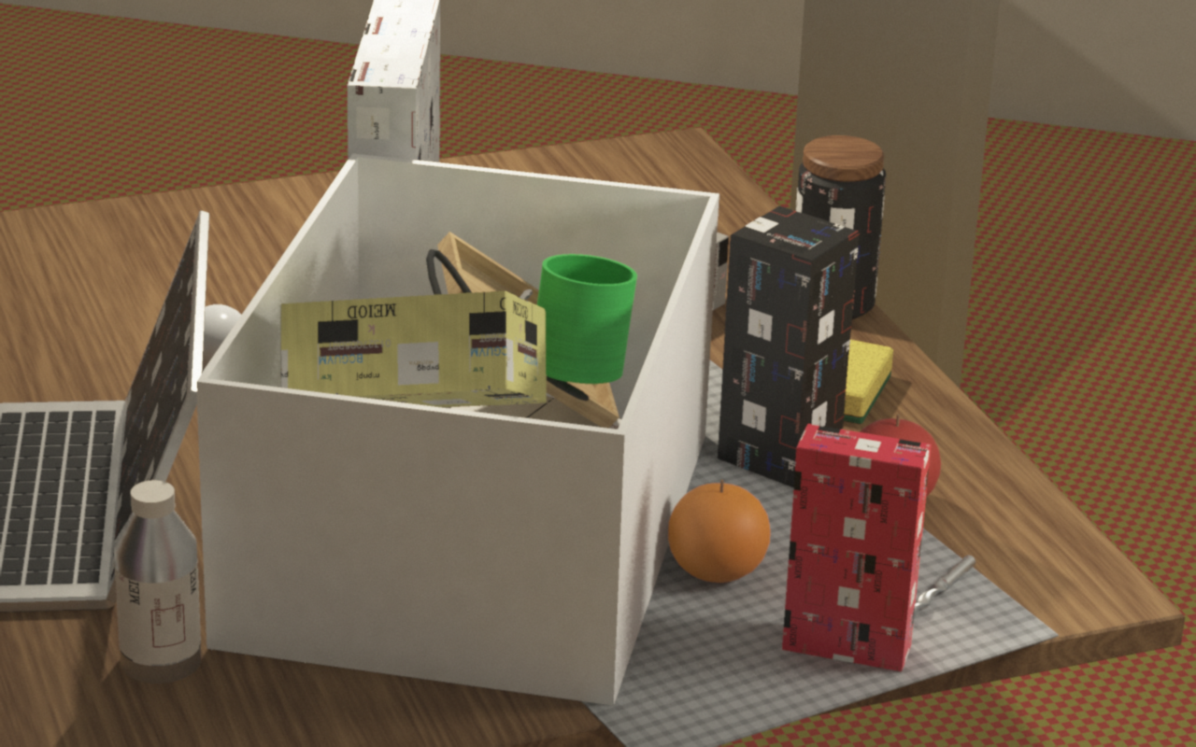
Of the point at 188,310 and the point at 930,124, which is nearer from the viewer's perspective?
the point at 188,310

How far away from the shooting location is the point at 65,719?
6.530 feet

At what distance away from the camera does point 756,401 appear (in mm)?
2288

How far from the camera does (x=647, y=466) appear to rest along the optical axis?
80.73 inches

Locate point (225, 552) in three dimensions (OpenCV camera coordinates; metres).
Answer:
(-0.264, 0.127, 2.028)

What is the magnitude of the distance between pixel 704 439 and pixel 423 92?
37.1 cm

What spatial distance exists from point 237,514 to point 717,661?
0.363 meters

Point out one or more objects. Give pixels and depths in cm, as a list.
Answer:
- box (855, 546): 203.4 cm

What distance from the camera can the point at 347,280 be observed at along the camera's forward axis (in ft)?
7.617

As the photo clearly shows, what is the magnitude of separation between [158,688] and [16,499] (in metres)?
0.273

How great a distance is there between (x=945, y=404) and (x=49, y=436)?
29.45 inches

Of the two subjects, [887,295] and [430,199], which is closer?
[430,199]

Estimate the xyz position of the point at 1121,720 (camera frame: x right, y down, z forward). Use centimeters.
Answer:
(62.4, 41.4, 341.2)

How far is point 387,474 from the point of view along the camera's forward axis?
197.2 cm

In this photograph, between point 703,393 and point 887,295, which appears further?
point 887,295

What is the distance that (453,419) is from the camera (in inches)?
76.40

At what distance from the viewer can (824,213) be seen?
2511 mm

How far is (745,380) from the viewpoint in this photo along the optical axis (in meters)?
2.287
